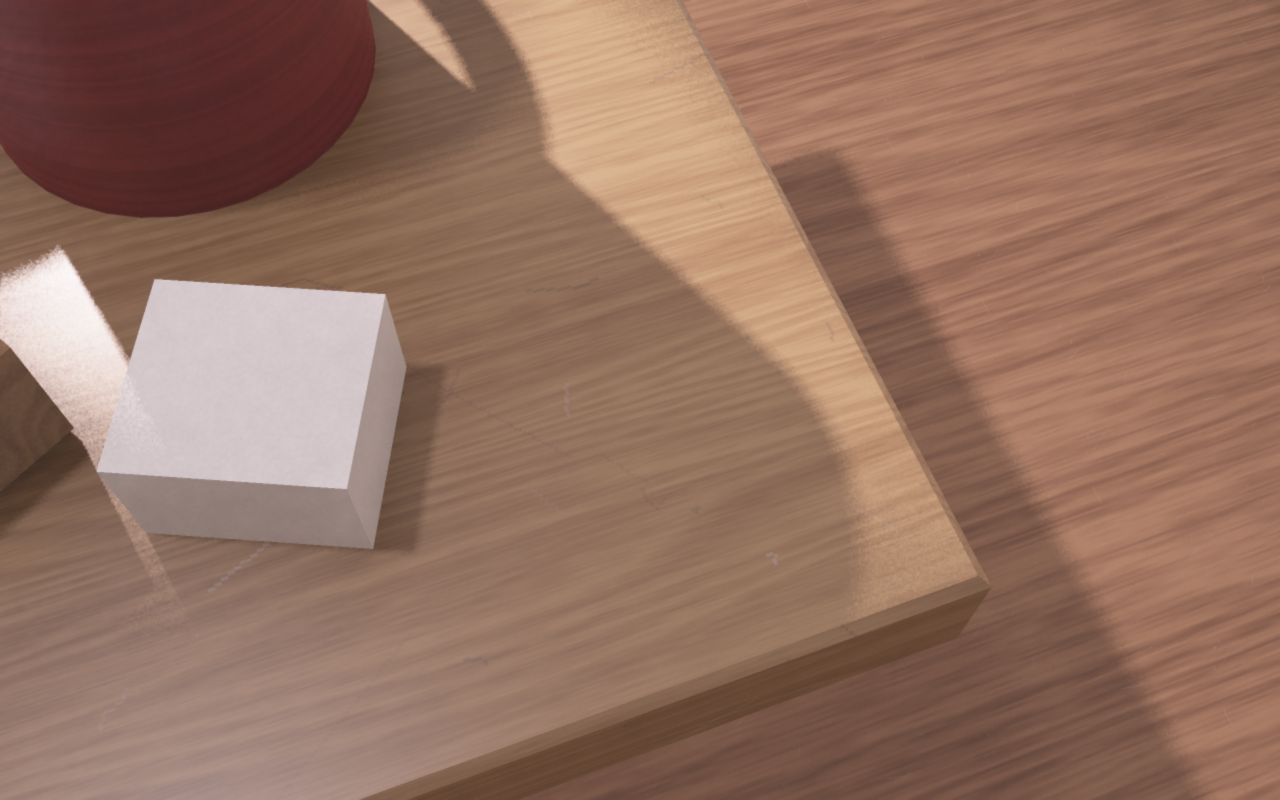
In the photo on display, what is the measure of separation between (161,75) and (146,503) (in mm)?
71

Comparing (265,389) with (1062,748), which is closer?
(265,389)

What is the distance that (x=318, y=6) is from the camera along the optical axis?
0.763ft

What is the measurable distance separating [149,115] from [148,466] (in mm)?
66

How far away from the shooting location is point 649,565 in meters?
0.21

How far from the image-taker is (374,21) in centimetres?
27.4

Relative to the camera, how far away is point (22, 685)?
205 millimetres

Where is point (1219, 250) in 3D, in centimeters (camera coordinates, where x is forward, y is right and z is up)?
(103.3, 45.7, 11.8)

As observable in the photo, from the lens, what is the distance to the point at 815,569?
0.21 meters

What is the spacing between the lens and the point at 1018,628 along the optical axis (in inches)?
34.69

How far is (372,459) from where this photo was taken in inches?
8.33

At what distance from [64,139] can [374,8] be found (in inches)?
2.90

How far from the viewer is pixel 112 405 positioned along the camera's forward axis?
0.23m

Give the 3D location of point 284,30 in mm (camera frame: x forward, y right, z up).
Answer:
(227, -62, 64)

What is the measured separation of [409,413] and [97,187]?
7.4cm

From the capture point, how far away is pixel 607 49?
10.65 inches

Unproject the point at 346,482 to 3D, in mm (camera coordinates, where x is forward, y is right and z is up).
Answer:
(197, -44, -12)

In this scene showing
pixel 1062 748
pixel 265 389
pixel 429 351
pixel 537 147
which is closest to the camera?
pixel 265 389

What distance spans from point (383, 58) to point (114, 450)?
108mm

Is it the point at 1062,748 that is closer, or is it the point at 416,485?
the point at 416,485

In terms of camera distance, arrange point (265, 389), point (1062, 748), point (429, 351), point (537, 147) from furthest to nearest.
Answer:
point (1062, 748)
point (537, 147)
point (429, 351)
point (265, 389)

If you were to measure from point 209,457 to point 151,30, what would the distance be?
0.230 feet
